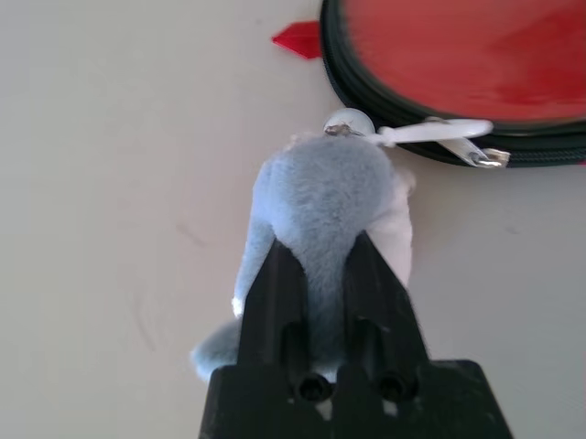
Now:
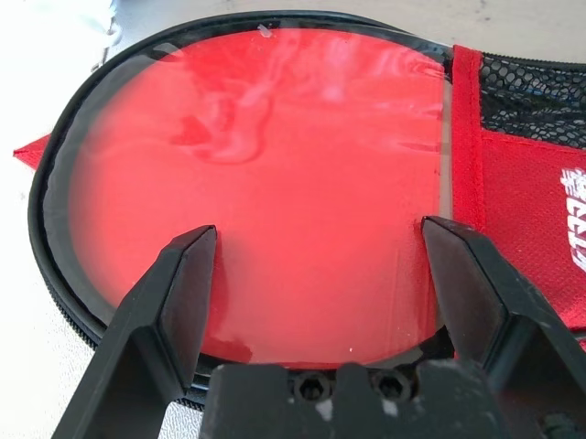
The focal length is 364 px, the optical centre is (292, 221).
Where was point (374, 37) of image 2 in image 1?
out of view
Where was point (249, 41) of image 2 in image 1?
out of view
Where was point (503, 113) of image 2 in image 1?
out of view
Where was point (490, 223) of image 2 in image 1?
out of view
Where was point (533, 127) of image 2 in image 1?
out of view
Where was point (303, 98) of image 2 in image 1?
out of view
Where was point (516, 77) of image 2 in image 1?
out of view
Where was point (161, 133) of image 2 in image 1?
out of view
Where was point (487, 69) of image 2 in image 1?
out of view
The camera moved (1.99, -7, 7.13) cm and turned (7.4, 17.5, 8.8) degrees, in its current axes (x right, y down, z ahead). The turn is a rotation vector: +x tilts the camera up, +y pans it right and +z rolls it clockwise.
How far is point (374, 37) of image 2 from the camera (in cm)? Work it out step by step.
In image 1: out of view, so can't triangulate
Depth by eye ≈ 16.8 cm
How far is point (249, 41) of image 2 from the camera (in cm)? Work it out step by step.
In image 1: out of view, so can't triangulate
Depth by eye ≈ 17.3 cm
